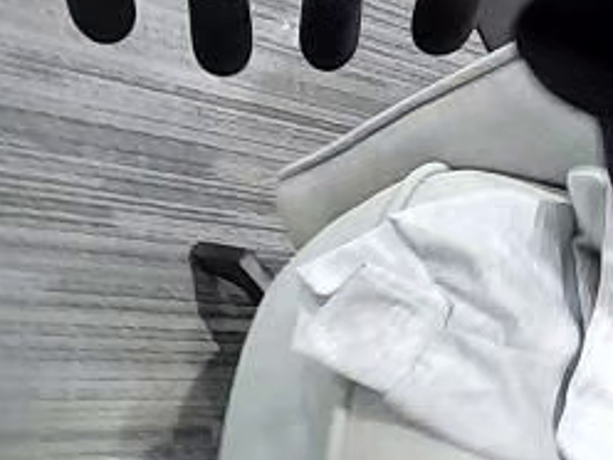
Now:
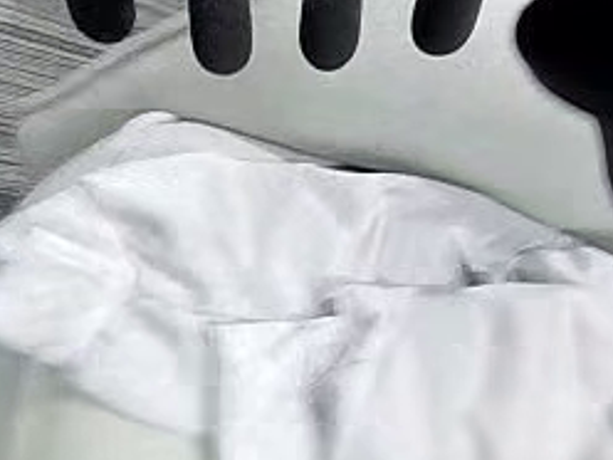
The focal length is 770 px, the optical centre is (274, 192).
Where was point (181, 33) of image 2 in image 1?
[454, 94]
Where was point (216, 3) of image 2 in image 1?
on the gripper
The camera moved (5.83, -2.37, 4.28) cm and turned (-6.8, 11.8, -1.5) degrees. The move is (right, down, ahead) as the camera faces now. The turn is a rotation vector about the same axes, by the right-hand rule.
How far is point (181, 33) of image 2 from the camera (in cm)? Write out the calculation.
Match in image 1: (454, 94)
Lens distortion: small
Corrected for the turn = (454, 94) rotated by (6.8, -11.8, 1.5) degrees = (298, 6)
Parallax in x = 298 - 181 = 117 px
Pixels from centre = 298 - 274 = 24 px
Depth = (focal length * move right - pixels from centre * move ahead) / parallax = (770 * 5.83 - 24 * 4.28) / 117 = (4489.1 - 102.72) / 117 = 4386.38 / 117 = 37.5 cm
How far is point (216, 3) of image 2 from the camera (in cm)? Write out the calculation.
Match in image 1: it moves with the camera, so can't triangulate
Estimated depth ~ 17.0 cm
